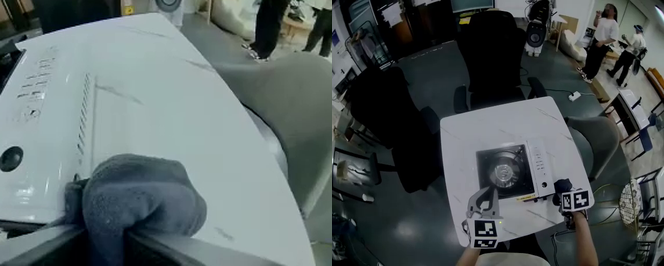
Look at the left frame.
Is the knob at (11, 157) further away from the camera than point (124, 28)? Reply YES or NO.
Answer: NO
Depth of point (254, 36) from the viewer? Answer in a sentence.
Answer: It's about 255.1 cm away.
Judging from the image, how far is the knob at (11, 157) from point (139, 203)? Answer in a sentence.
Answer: They're about 10.2 cm apart.
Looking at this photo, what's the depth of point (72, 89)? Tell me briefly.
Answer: Close to 14.9 cm.
